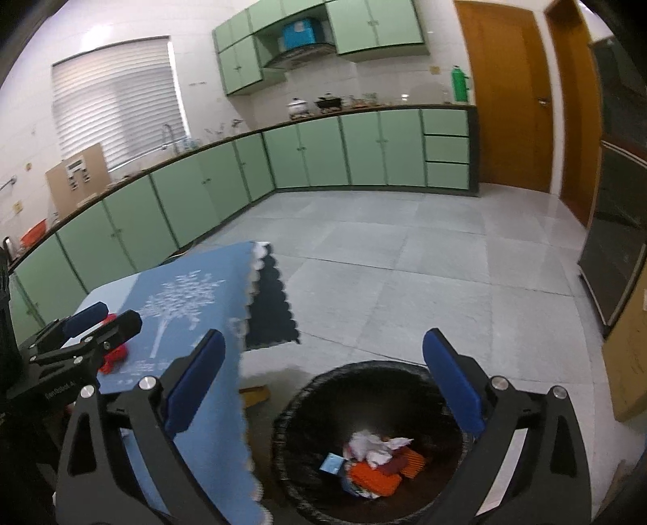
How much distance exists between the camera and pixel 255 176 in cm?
240.4

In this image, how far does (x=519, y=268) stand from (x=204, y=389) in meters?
1.351

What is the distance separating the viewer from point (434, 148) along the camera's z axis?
1.681 meters

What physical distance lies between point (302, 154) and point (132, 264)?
1839mm

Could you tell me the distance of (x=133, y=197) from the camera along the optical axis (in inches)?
53.01

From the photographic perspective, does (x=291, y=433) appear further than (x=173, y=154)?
No

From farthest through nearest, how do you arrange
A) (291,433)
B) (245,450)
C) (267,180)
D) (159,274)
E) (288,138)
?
(267,180)
(288,138)
(159,274)
(291,433)
(245,450)

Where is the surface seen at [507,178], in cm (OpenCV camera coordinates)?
(181.2, -86.0, 186.6)

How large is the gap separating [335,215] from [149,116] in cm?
209.9

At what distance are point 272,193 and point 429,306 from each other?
2.270 metres

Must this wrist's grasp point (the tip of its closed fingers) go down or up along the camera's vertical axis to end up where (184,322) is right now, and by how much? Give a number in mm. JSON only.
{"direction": "down", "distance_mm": 52}

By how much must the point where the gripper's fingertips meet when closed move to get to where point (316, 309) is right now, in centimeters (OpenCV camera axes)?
(-3.8, 15.4, 91.7)

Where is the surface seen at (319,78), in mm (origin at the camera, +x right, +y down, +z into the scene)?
(-61, -2053, 2163)

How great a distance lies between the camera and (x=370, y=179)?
83.59 inches

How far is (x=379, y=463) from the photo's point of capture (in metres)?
0.394

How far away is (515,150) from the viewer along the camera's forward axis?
1671 mm

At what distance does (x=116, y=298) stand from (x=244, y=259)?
356 mm

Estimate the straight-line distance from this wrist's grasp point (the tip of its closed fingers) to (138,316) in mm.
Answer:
134

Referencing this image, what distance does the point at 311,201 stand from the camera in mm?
2205

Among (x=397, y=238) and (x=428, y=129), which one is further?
(x=428, y=129)

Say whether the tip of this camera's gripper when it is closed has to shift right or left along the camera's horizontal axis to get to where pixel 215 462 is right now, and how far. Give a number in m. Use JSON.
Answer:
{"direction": "left", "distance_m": 0.103}

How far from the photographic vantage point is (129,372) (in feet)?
0.825

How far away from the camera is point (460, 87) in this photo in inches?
52.66

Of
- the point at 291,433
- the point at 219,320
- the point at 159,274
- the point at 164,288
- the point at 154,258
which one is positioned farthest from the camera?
the point at 154,258

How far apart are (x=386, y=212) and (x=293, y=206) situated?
88.3 cm

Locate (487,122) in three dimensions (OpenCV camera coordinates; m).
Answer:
(1.535, -1.349, 1.680)

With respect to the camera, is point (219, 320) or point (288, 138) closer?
point (219, 320)
